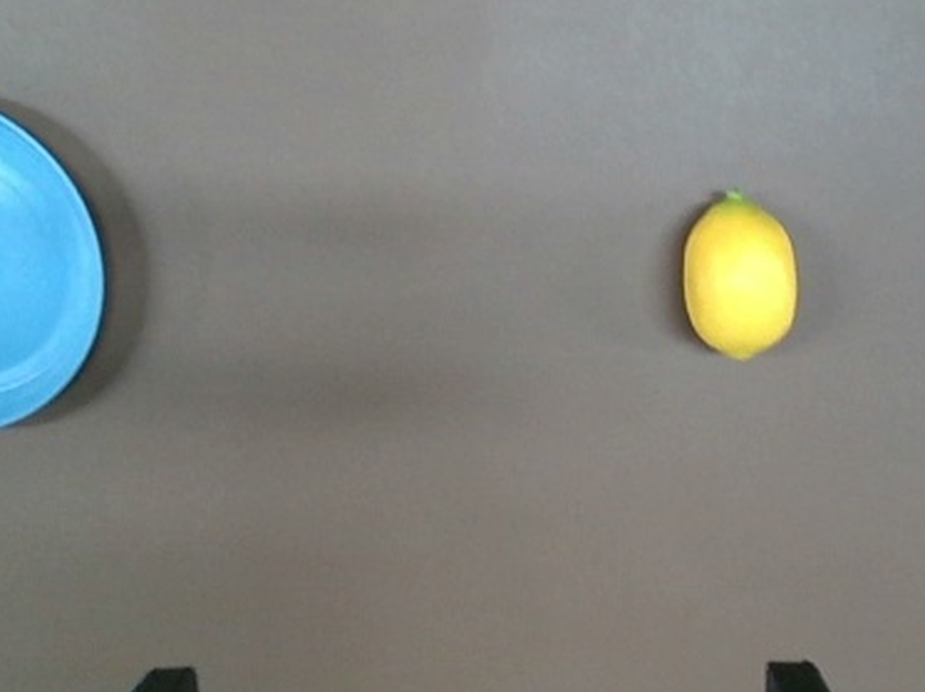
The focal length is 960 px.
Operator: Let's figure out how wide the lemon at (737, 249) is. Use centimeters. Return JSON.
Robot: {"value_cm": 5.7}
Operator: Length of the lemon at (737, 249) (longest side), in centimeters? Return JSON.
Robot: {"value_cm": 8.9}
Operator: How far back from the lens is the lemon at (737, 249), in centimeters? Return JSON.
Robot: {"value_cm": 50.5}
